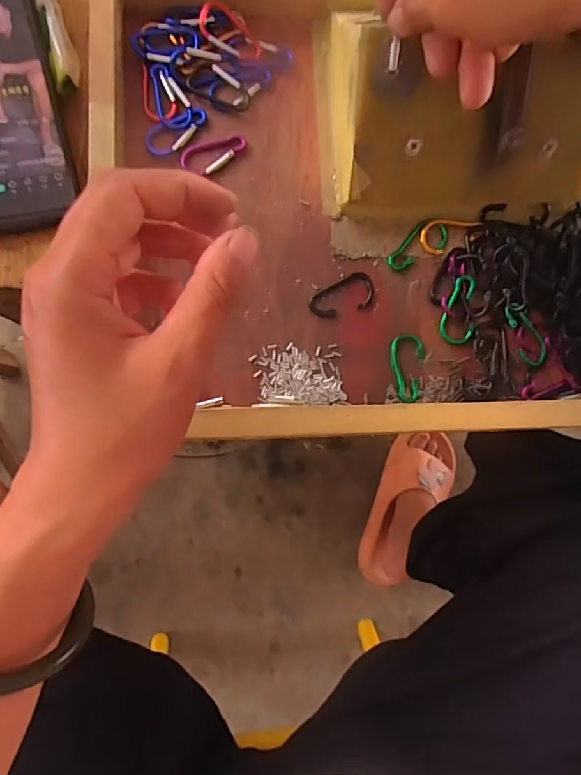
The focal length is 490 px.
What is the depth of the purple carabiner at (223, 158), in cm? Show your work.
Edges: (179, 162), (247, 146)
True size ≈ 4.5 cm
Size in pixels = √((247 − 179)² + (162 − 146)²) = 70 px
Distance from the camera = focal length × true size / size in pixels = 490 × 4.5 / 70 = 31.5 cm
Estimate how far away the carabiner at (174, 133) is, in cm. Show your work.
Edges: (147, 150), (208, 118)
True size ≈ 4.4 cm
Size in pixels = √((208 − 147)² + (150 − 118)²) = 69 px
Distance from the camera = focal length × true size / size in pixels = 490 × 4.4 / 69 = 31.2 cm
